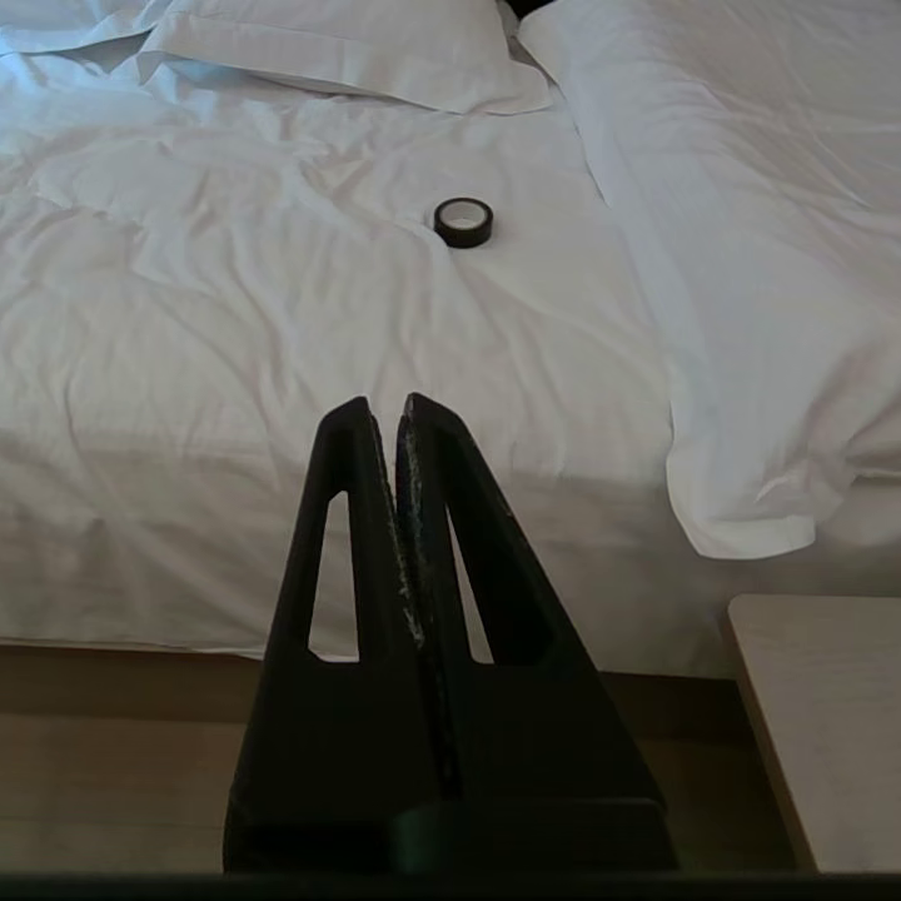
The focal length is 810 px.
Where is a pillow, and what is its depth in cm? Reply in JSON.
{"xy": [418, 51], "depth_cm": 96.7}
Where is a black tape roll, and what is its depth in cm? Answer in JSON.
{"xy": [463, 217], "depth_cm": 77.3}
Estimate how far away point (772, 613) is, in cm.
57.9
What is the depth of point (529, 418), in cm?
59.8
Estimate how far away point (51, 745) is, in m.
1.01
